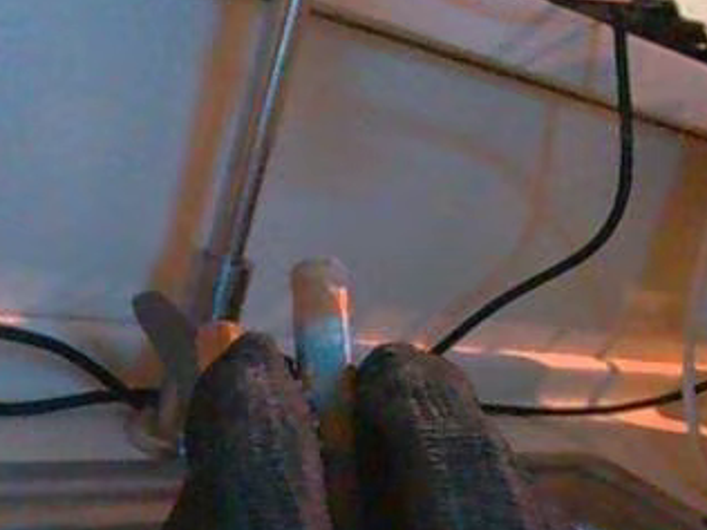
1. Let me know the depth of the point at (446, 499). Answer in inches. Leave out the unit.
2.7
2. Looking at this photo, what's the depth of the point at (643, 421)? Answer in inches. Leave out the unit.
23.7
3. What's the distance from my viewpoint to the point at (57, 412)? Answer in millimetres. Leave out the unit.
381
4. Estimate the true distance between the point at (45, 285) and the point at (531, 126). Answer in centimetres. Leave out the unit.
28.0
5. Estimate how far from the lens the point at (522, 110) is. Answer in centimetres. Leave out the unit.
50.8
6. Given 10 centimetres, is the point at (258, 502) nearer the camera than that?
Yes.
